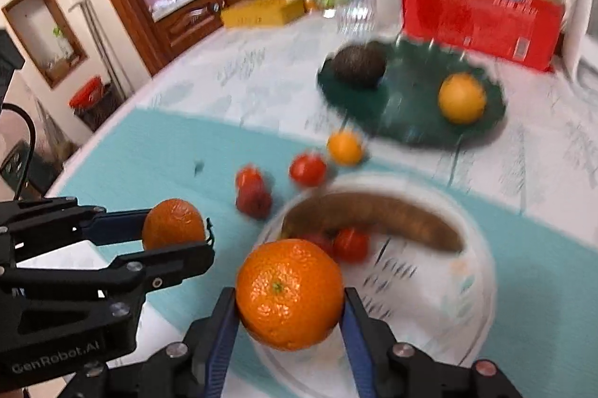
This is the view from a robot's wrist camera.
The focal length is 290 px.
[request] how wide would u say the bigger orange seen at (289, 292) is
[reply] ~1.7 in
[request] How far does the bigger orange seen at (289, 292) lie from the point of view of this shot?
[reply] ~4.1 in
